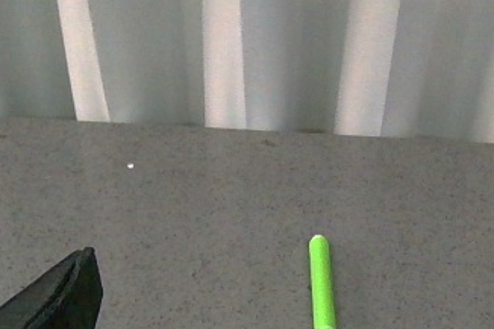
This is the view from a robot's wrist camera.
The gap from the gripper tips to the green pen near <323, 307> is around 35.0 cm.
